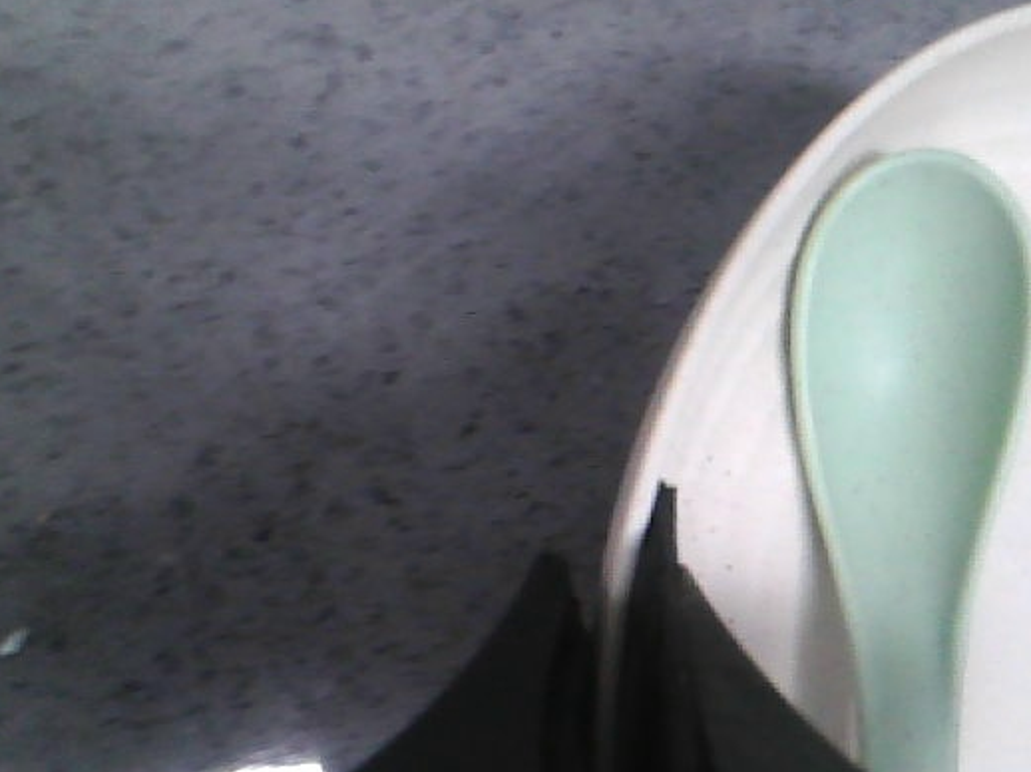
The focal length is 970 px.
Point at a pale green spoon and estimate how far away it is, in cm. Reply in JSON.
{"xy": [912, 265], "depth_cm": 17.7}
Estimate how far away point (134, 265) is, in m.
0.189
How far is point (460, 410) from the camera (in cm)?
21.3
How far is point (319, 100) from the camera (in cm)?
20.8
